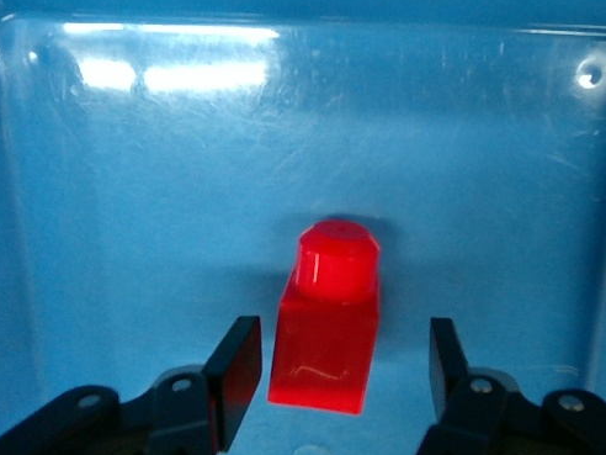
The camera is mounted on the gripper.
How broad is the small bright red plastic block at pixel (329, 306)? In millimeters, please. 30
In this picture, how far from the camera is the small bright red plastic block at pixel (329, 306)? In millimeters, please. 148
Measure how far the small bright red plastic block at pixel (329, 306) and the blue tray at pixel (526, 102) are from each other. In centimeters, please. 9.4
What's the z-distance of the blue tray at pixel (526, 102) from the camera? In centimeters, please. 16.2
